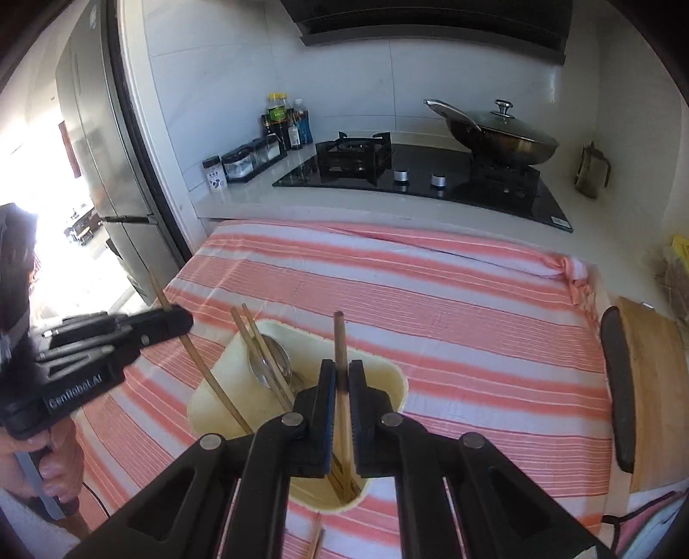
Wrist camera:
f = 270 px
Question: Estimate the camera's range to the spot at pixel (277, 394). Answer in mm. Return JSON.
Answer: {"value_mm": 230}

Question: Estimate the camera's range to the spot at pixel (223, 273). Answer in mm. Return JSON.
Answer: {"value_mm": 505}

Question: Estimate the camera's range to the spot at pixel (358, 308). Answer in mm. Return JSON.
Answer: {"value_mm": 403}

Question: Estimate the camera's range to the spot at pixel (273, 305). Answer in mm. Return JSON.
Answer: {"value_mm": 426}

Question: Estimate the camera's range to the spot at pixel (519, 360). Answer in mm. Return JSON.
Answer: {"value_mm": 301}

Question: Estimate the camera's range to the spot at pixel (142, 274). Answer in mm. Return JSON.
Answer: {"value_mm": 1198}

